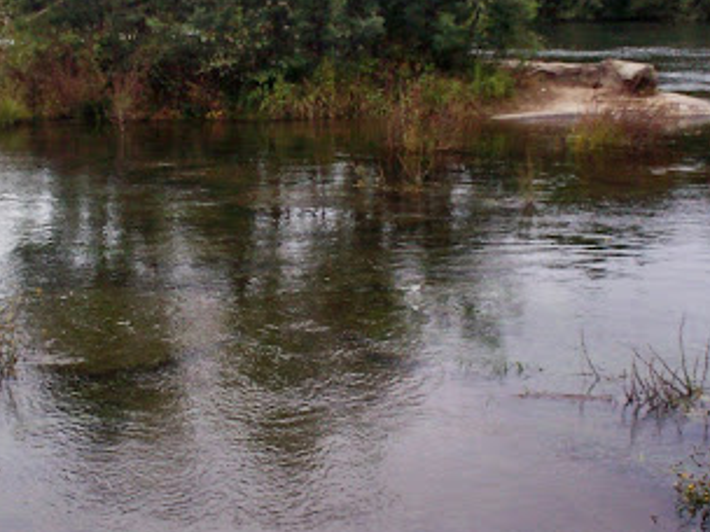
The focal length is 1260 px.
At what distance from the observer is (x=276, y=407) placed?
330 inches

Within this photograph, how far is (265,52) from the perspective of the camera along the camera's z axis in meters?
27.9

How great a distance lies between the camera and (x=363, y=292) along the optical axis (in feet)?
37.4

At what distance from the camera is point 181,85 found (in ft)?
90.2

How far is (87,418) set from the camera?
817 centimetres

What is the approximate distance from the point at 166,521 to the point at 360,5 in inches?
891

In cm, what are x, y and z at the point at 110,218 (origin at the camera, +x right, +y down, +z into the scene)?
(-296, -58, 1524)

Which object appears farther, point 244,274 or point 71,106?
point 71,106

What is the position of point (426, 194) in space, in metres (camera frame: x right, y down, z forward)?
(0.95, -0.96, 16.94)

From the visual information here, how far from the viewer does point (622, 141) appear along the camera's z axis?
22899 mm

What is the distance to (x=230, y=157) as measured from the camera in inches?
825

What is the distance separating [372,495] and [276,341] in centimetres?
301

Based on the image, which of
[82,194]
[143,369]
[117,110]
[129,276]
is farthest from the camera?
[117,110]

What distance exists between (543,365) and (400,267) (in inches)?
131

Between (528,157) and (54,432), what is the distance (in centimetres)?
1425

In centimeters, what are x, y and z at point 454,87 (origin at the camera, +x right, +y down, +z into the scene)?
(218, -393, 2773)

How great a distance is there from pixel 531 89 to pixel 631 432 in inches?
873

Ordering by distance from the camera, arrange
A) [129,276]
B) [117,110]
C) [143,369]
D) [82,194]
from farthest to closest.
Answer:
[117,110], [82,194], [129,276], [143,369]

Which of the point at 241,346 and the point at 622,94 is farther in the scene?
the point at 622,94

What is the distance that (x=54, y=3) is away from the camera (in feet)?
86.2

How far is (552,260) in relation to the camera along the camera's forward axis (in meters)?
12.9

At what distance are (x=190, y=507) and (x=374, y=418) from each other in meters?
1.71

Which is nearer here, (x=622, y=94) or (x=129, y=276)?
(x=129, y=276)
